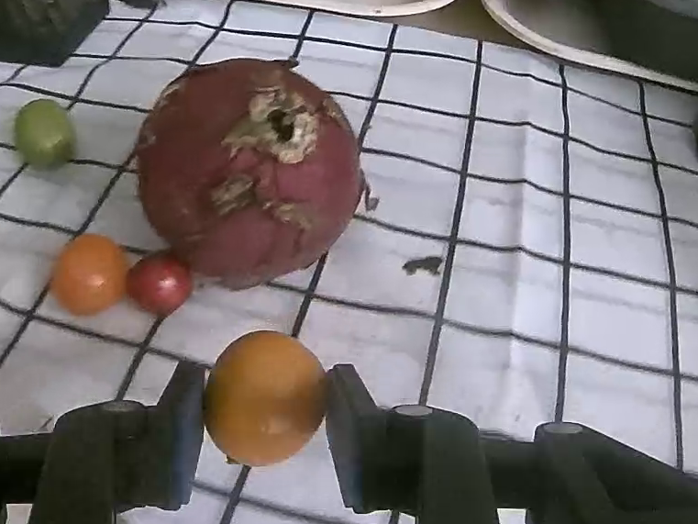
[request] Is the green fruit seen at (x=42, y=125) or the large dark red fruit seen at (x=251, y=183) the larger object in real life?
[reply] large dark red fruit
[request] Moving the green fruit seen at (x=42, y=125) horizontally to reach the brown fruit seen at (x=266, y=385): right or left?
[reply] right
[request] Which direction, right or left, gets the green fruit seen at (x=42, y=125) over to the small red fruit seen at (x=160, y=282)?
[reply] right
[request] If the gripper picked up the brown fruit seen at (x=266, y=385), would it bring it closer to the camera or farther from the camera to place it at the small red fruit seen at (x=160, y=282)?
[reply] farther
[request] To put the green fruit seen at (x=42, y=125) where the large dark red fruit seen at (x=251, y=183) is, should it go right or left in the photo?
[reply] right
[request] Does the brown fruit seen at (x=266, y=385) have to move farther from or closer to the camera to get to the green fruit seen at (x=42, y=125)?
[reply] farther
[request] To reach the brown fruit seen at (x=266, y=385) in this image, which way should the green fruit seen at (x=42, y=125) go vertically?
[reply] down
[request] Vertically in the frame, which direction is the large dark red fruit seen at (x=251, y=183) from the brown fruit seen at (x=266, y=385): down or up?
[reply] up
